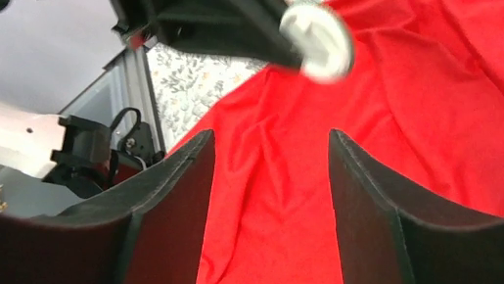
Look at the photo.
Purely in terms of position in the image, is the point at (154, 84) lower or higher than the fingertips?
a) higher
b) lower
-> a) higher
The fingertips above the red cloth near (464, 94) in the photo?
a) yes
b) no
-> b) no
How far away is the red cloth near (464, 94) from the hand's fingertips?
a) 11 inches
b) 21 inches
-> a) 11 inches
